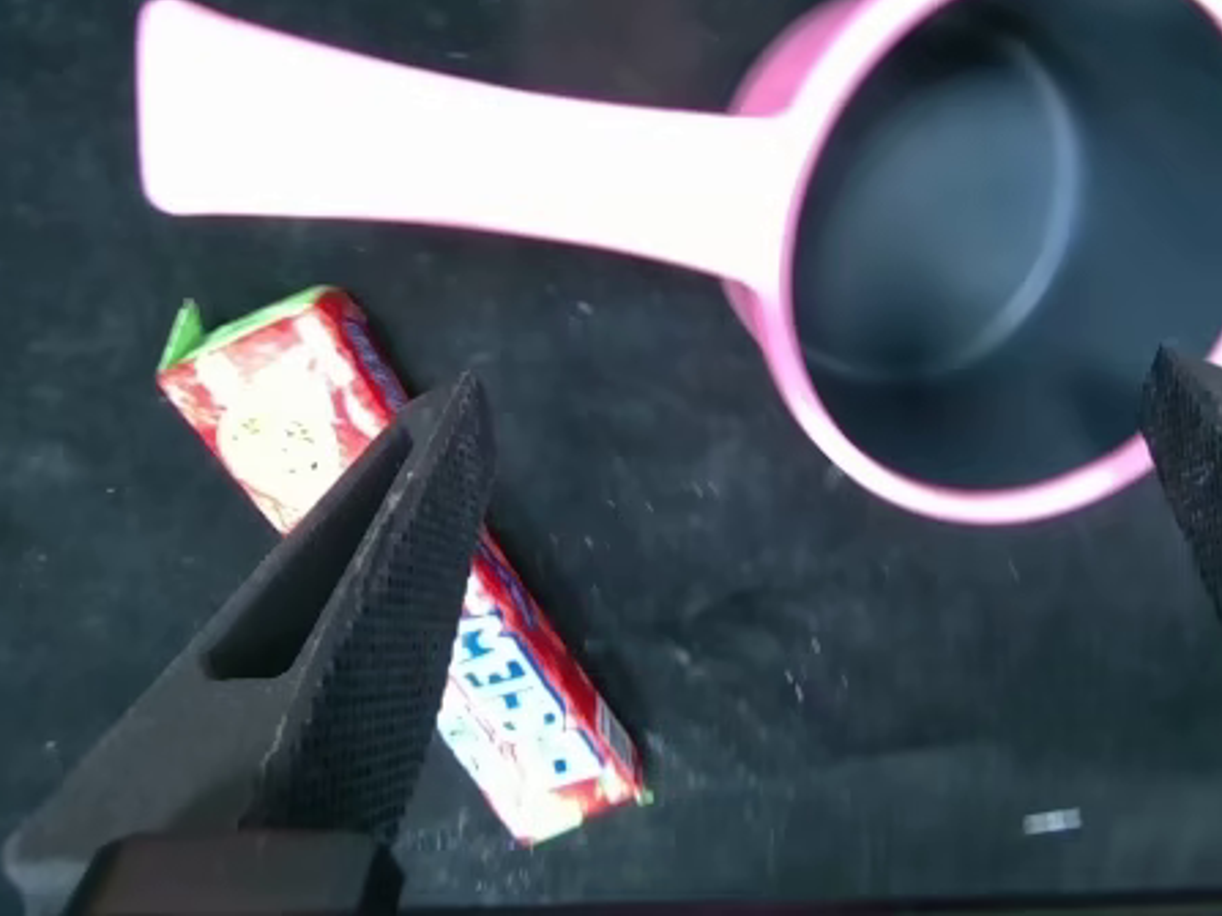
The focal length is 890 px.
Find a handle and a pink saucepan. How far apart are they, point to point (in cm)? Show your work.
Handle: pixel (291, 127), depth ≈ 9.4 cm
Pink saucepan: pixel (985, 203), depth ≈ 18.4 cm
Offset across the image ≈ 10.0 cm
Depth offset = 18.4 − 9.4 = 9.0 cm
Straight-line distance = √(offset across the image² + depth offset²) = √(10.0² + 9.0²) = 13.5 cm
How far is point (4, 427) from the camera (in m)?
0.152
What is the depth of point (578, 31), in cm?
15.3
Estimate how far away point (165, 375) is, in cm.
14.2
